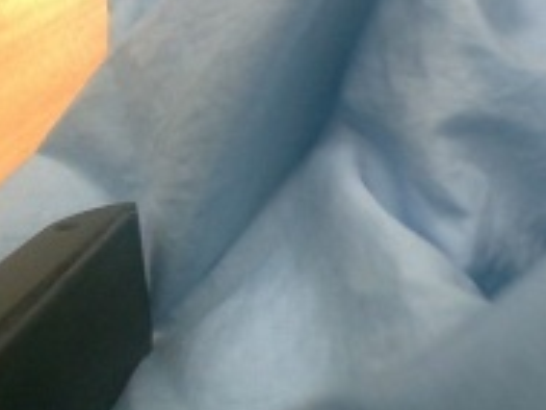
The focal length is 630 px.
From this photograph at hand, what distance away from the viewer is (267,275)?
0.405 ft

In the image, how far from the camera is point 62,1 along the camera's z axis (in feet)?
0.56

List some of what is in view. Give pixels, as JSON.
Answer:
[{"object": "cloth", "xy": [455, 145]}]

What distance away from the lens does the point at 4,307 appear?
2.73 inches

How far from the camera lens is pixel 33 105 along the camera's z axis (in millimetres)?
159

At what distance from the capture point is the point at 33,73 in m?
0.16

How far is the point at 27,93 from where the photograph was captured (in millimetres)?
160

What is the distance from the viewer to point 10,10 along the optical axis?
172 millimetres

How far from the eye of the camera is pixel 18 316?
7.0cm
